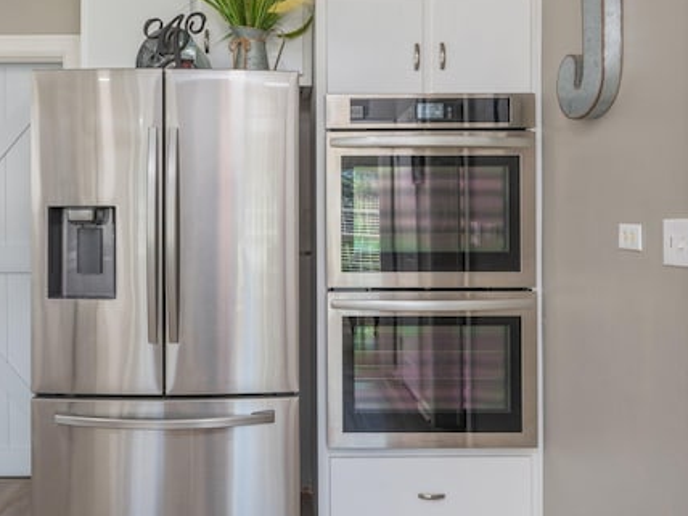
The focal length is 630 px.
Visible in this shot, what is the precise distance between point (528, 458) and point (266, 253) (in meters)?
1.27

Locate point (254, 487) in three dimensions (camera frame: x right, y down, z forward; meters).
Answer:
(-0.30, 0.76, 2.10)

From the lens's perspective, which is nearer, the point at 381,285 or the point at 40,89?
the point at 40,89

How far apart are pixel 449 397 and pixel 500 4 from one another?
4.85 ft

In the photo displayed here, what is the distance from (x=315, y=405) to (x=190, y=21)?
1.65 m

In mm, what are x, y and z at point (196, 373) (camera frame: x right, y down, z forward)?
(-486, 381, 2057)

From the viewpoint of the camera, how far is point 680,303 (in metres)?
1.65

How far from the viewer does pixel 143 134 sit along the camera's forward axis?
6.55 ft

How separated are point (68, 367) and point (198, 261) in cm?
56

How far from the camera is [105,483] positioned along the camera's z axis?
204 centimetres

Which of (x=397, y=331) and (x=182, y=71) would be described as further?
(x=397, y=331)

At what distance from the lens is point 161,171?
200 centimetres

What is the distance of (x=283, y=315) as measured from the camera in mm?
2105

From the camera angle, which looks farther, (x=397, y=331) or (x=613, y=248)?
(x=397, y=331)

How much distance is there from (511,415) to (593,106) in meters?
1.14

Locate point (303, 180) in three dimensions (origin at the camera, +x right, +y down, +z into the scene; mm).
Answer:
(-196, -364, 2957)

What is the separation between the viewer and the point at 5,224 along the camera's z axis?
117 inches

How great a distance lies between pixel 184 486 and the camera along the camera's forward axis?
2.06m

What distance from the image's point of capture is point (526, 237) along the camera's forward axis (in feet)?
7.91

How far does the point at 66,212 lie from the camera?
2024 millimetres

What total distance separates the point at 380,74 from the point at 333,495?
5.24 ft
